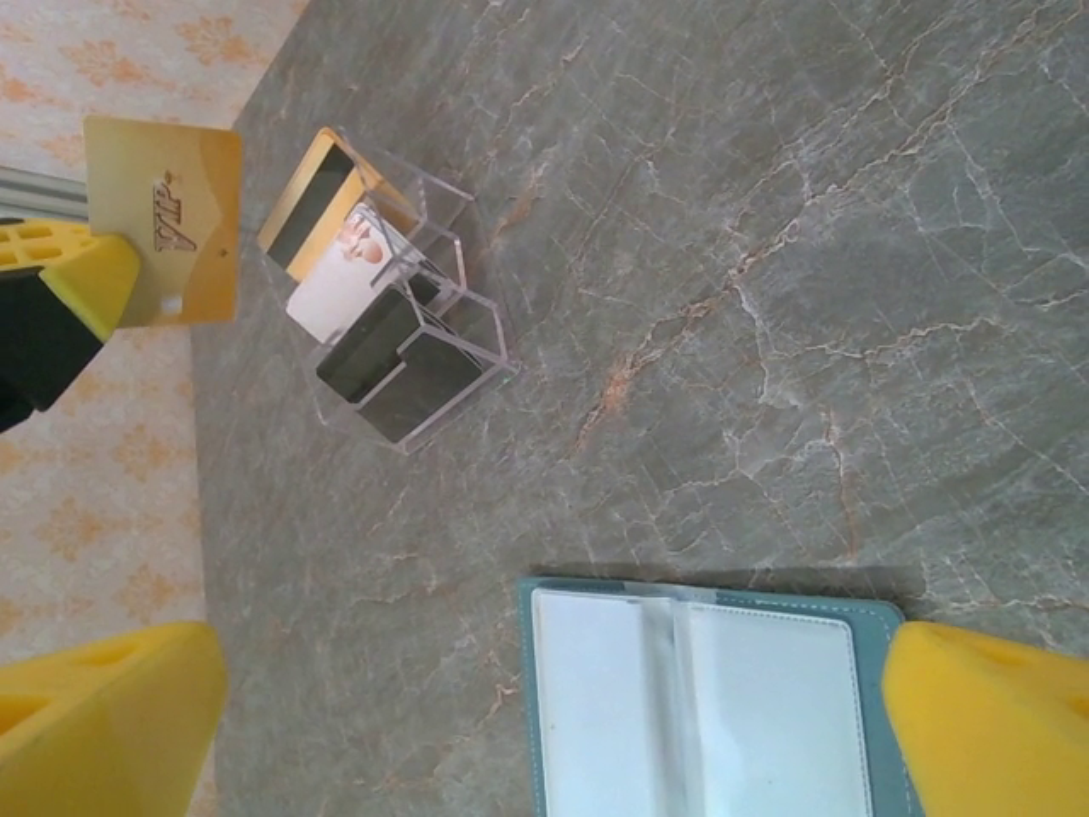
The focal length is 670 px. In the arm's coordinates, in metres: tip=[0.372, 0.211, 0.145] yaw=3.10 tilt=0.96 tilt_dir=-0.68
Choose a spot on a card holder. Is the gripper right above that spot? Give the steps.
Card holder: at (706, 698)
Spot straight below the gripper: (908, 552)
Gap right in the image ≈ -0.058 m
Gap up in the image ≈ -0.051 m
Image right, in the arm's axes = (cos(yaw), sin(yaw)) = (cos(3.10), sin(3.10)) = (-0.999, 0.042)
Image up, in the arm's axes = (-sin(yaw), cos(yaw)) = (-0.042, -0.999)
Move = gap right × image right + gap up × image up = -0.058 × (-0.999, 0.042) + (-0.051) × (-0.042, -0.999) = (0.060, 0.049) m
Goal = tip + move = (0.372, 0.211) + (0.060, 0.049) = (0.432, 0.260) m
Length of the move = √(0.060² + 0.049²) = 0.077 m
Lined up (within 0.02 m)? 0.077 ≥ 0.02, so no
